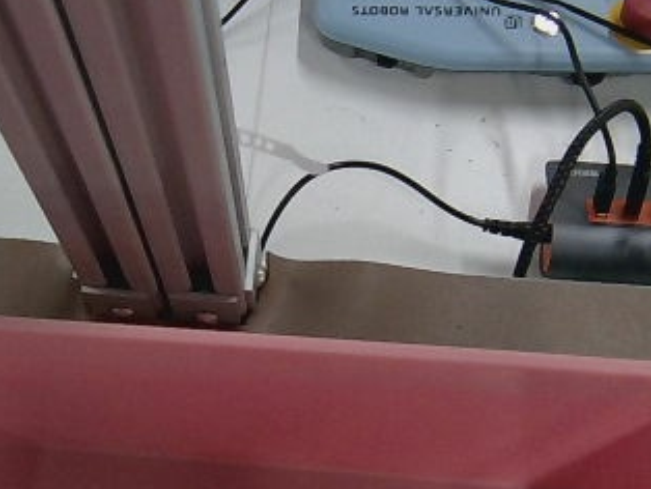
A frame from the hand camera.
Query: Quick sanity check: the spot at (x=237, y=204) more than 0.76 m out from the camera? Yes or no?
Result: No
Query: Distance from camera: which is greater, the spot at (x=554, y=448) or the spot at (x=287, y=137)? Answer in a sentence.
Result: Depth comparison of the spot at (x=554, y=448) and the spot at (x=287, y=137): the farther is the spot at (x=287, y=137).
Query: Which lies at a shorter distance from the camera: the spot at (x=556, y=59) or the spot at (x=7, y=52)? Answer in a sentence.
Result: In the comparison between the spot at (x=556, y=59) and the spot at (x=7, y=52), the closer to the camera is the spot at (x=7, y=52).
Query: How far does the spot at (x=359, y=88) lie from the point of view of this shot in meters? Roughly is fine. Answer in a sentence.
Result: The distance between the lens and the spot at (x=359, y=88) is 0.56 m.
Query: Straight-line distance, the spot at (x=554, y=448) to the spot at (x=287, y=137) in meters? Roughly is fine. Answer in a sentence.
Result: The vector from the spot at (x=554, y=448) to the spot at (x=287, y=137) has a length of 0.28 m.
